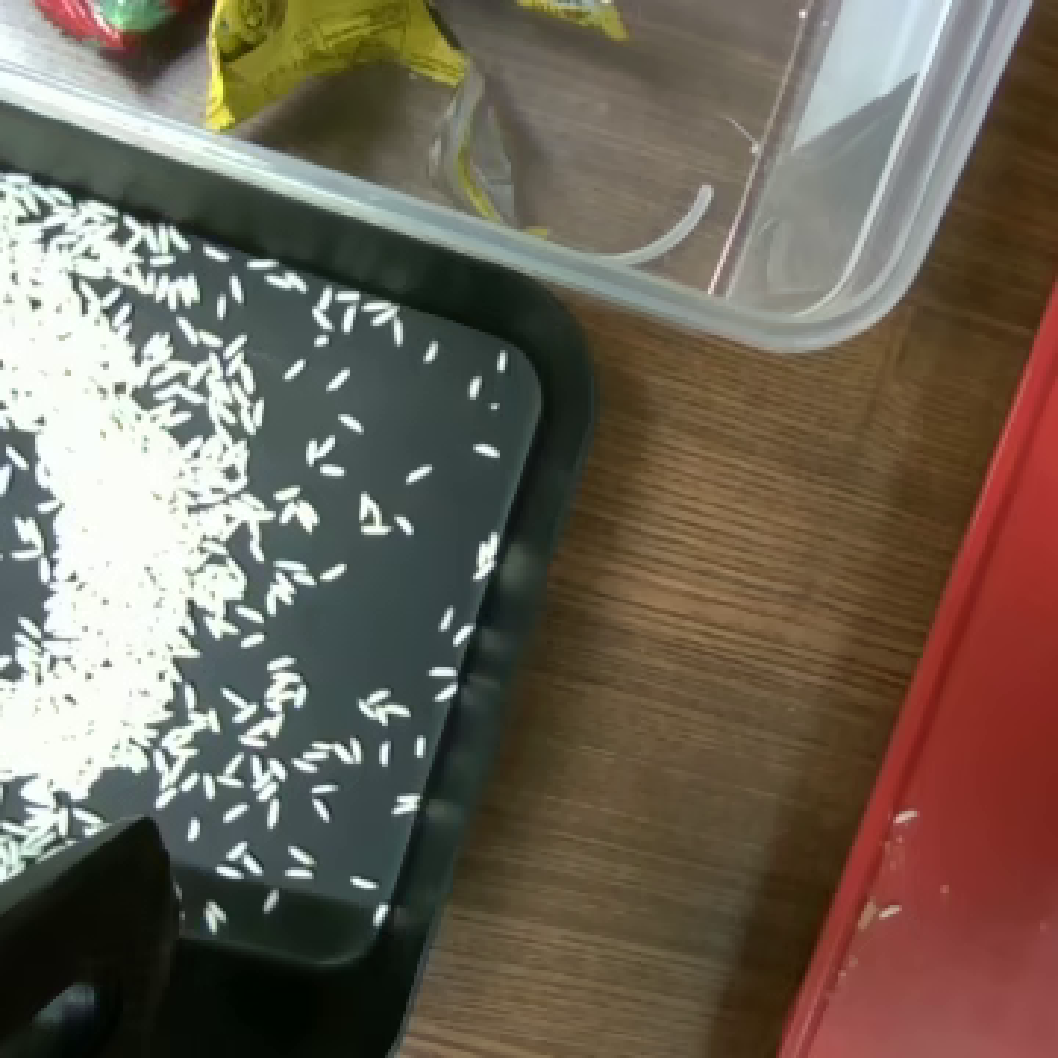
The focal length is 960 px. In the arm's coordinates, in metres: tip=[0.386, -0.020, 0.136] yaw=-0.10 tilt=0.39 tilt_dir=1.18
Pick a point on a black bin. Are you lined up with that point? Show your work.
Black bin: pixel (521, 530)
Going straight down, the gripper lands at: (571, 617)
Error right in the picture ≈ -0.012 m
Error up in the picture ≈ 0.023 m
Picture right, in the arm's axes = (cos(yaw), sin(yaw)) = (cos(-0.10), sin(-0.10)) = (0.995, -0.100)
Picture up, in the arm's axes = (-sin(yaw), cos(yaw)) = (0.100, 0.995)
Move = error right × picture right + error up × picture up = -0.012 × (0.995, -0.100) + 0.023 × (0.100, 0.995) = (-0.010, 0.024) m
Goal = tip + move = (0.386, -0.020) + (-0.010, 0.024) = (0.376, 0.004) m
Distance to move = √((-0.010)² + 0.024²) = 0.026 m
Lined up (within 0.02 m)? 0.026 ≥ 0.02, so no
